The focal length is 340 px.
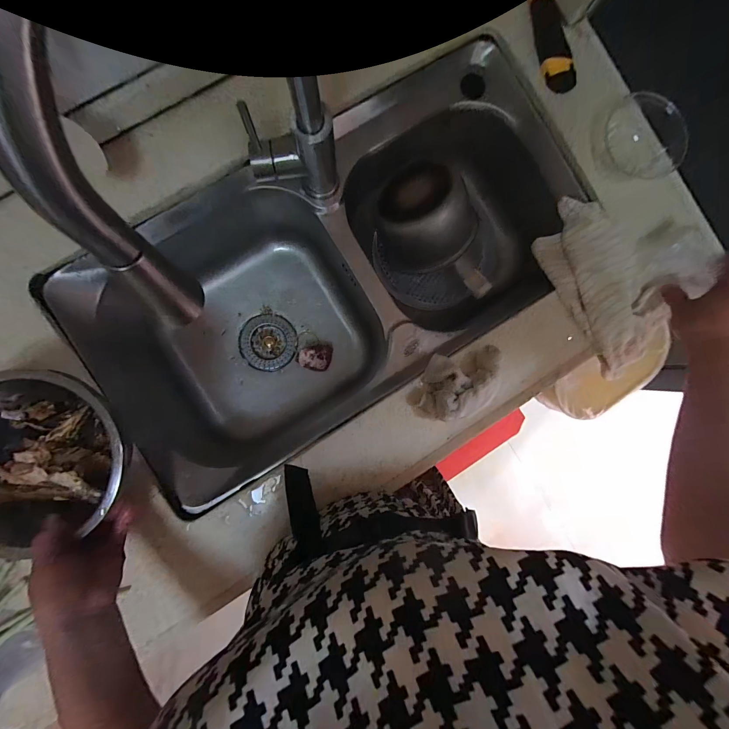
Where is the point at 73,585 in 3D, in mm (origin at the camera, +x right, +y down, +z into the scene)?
(-280, 212, 324)

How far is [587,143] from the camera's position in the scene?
19.16 inches

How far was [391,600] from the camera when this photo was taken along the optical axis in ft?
0.556

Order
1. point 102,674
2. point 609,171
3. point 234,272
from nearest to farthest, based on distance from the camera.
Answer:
point 102,674, point 609,171, point 234,272

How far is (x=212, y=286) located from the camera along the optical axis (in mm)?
598

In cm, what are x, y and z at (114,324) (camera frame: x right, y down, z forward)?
(-37.0, -5.9, 49.9)

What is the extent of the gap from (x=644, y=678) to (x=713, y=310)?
43.5 cm

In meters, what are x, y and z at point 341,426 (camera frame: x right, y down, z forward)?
(-0.031, 0.085, 0.461)

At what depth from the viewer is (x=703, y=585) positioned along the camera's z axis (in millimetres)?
167

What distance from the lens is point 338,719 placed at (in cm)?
15.2

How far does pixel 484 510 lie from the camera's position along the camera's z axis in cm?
131.3

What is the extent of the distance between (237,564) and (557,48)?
832mm

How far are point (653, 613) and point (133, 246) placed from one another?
0.330 meters

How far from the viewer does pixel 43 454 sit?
1.227 feet

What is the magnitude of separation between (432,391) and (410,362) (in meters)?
0.065

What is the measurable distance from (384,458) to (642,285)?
443 mm

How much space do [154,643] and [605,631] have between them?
0.520 m

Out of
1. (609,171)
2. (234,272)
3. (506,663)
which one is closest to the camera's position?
(506,663)

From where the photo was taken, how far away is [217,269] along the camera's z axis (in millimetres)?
591

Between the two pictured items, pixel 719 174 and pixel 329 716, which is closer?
pixel 329 716

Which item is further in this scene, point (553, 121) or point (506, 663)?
point (553, 121)

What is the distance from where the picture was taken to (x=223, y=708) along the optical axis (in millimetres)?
159
